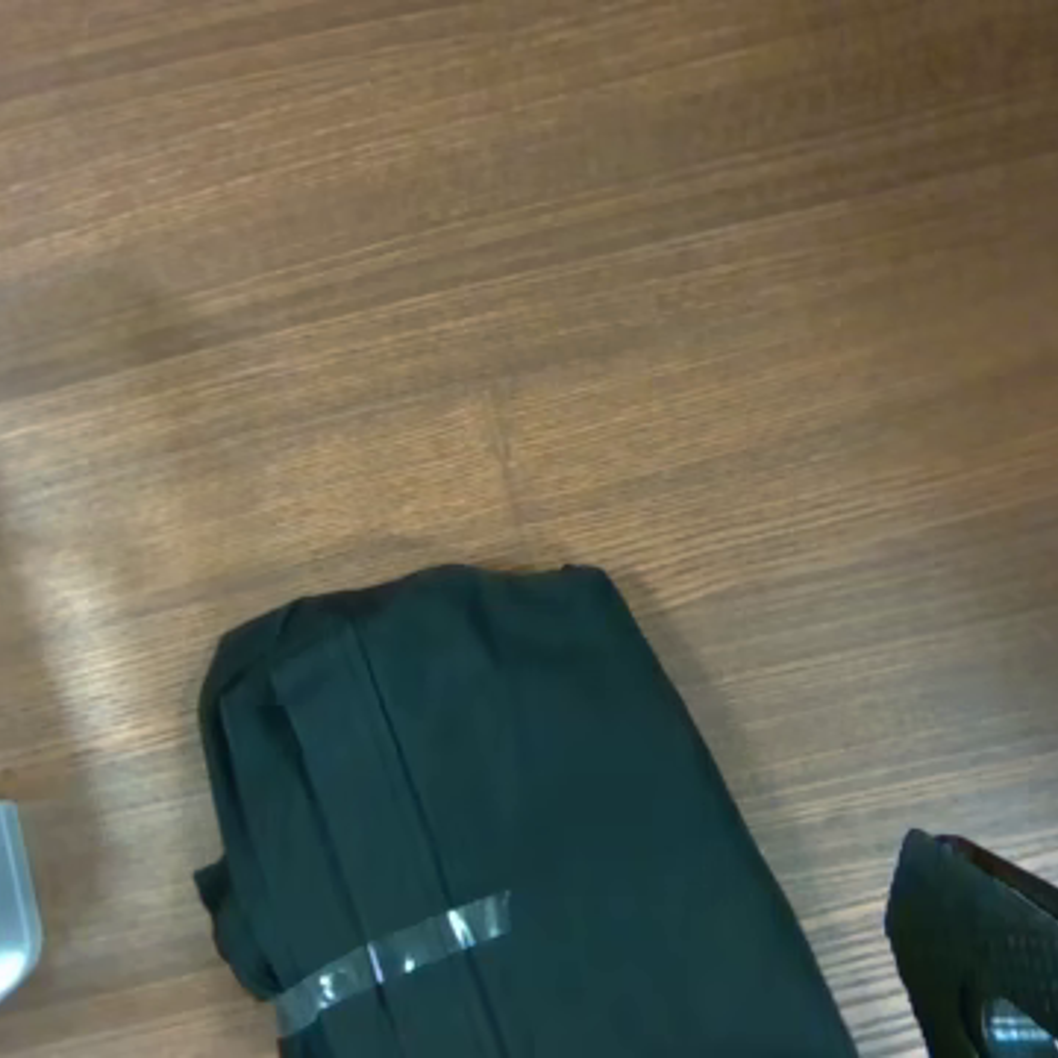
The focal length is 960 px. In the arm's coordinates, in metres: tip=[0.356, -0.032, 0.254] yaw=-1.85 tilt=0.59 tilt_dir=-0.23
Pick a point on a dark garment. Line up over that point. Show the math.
Dark garment: pixel (454, 747)
Spot straight below the gripper: (481, 738)
Gap right in the image ≈ -0.008 m
Gap up in the image ≈ -0.003 m
Image right, in the arm's axes = (cos(yaw), sin(yaw)) = (cos(-1.85), sin(-1.85)) = (-0.276, -0.961)
Image up, in the arm's axes = (-sin(yaw), cos(yaw)) = (0.961, -0.276)
Move = gap right · image right + gap up · image up = -0.008 · (-0.276, -0.961) + (-0.003) · (0.961, -0.276) = (-0.001, 0.009) m
Target = tip + move = (0.356, -0.032) + (-0.001, 0.009) = (0.355, -0.023) m
Distance to move = √((-0.001)² + 0.009²) = 0.009 m
Lined up already (within 0.02 m)? 0.009 < 0.02, so yes
